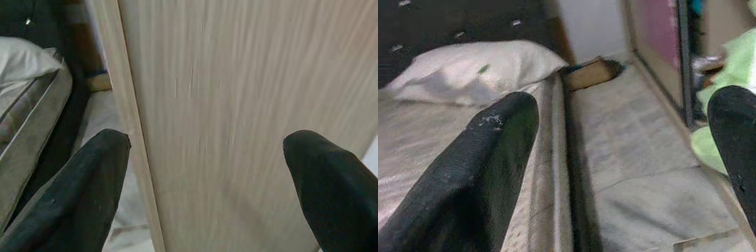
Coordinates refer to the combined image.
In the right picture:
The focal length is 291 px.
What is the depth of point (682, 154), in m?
1.099
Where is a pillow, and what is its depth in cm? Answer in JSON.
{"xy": [468, 72], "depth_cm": 94.3}
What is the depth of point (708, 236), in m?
0.841
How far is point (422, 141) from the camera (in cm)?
75.5
